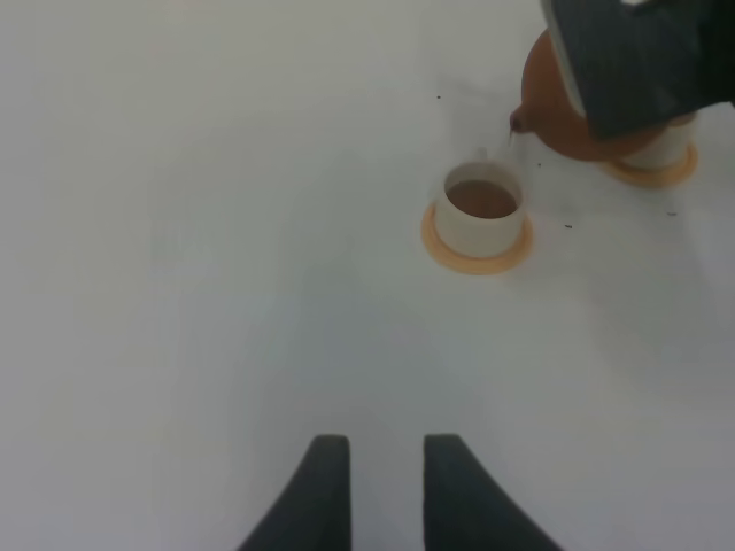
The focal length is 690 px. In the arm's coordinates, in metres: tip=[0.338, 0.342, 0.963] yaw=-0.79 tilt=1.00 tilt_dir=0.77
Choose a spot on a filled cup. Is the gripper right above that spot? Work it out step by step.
Filled cup: at (482, 200)
Spot straight below the gripper: below the picture
Error right in the picture ≈ 0.062 m
Error up in the picture ≈ 0.212 m
Picture right, in the arm's axes = (cos(yaw), sin(yaw)) = (cos(-0.79), sin(-0.79)) = (0.704, -0.710)
Picture up, in the arm's axes = (-sin(yaw), cos(yaw)) = (0.710, 0.704)
Move = error right * picture right + error up * picture up = 0.062 * (0.704, -0.710) + 0.212 * (0.710, 0.704) = (0.194, 0.105) m
Target = tip + move = (0.338, 0.342) + (0.194, 0.105) = (0.532, 0.447) m
Length of the move = sqrt(0.194^2 + 0.105^2) = 0.221 m
Lined up (within 0.02 m)? 0.221 >= 0.02, so no
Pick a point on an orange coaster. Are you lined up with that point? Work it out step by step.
Orange coaster: at (476, 256)
Spot straight below the gripper: below the picture
Error right in the picture ≈ 0.057 m
Error up in the picture ≈ 0.186 m
Picture right, in the arm's axes = (cos(yaw), sin(yaw)) = (cos(-0.79), sin(-0.79)) = (0.704, -0.710)
Picture up, in the arm's axes = (-sin(yaw), cos(yaw)) = (0.710, 0.704)
Move = error right * picture right + error up * picture up = 0.057 * (0.704, -0.710) + 0.186 * (0.710, 0.704) = (0.172, 0.090) m
Target = tip + move = (0.338, 0.342) + (0.172, 0.090) = (0.510, 0.432) m
Length of the move = sqrt(0.172^2 + 0.090^2) = 0.194 m
Lined up (within 0.02 m)? 0.194 >= 0.02, so no
